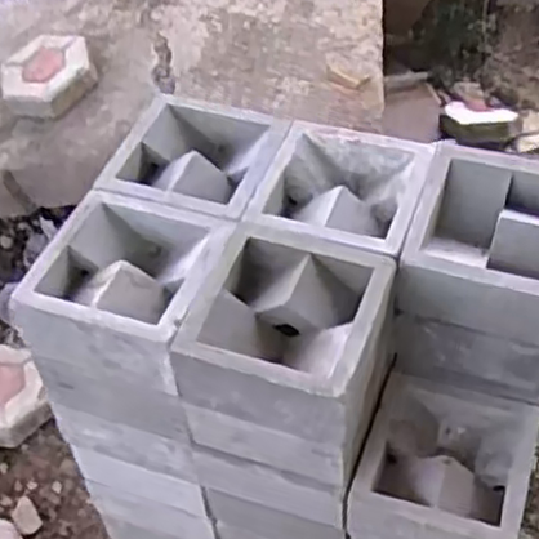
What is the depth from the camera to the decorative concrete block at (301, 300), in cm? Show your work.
Opposite edges: (194, 304), (387, 360)
Actual size across the view ≈ 23.4 cm
Apparent size = sqrt((387 - 194)^2 + (360 - 304)^2) = 201 px
Focal length ≈ 890 px
Distance = focal length * actual size / apparent size = 890 * 23.4 / 201 = 103.6 cm
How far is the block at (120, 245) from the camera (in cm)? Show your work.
Opposite edges: (9, 323), (229, 224)
Actual size across the view ≈ 29.3 cm
Apparent size = sqrt((229 - 9)^2 + (323 - 224)^2) = 241 px
Distance = focal length * actual size / apparent size = 890 * 29.3 / 241 = 108.2 cm
